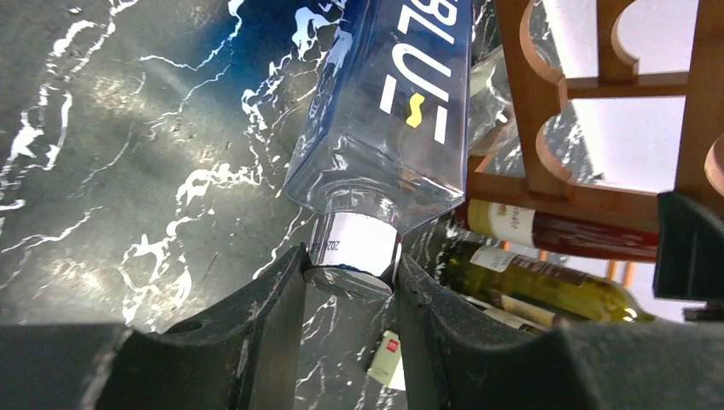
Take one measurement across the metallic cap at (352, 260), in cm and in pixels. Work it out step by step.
Physical span ≈ 3.0 cm
Edge pixels: (345, 296), (362, 216)
Span in pixels = √((362 − 345)² + (296 − 216)²) = 82 px
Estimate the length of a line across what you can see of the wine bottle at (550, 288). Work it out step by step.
Physical span ≈ 6.8 cm
Edge pixels: (541, 324), (557, 265)
Span in pixels = √((557 − 541)² + (324 − 265)²) = 61 px
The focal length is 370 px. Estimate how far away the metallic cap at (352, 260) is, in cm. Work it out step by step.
Distance = focal length × physical span ÷ span in pixels = 370 × 3.0 ÷ 82 = 13.5 cm
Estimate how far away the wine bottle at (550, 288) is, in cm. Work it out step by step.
Distance = focal length × physical span ÷ span in pixels = 370 × 6.8 ÷ 61 = 41.2 cm
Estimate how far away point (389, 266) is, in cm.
12.8
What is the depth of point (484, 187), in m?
0.394
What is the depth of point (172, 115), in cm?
23.8
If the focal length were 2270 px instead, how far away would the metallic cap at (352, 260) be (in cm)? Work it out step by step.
Distance = focal length × physical span ÷ span in pixels = 2270 × 3.0 ÷ 82 = 83.0 cm
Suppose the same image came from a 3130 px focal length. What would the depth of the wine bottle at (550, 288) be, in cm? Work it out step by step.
Distance = focal length × physical span ÷ span in pixels = 3130 × 6.8 ÷ 61 = 348.9 cm
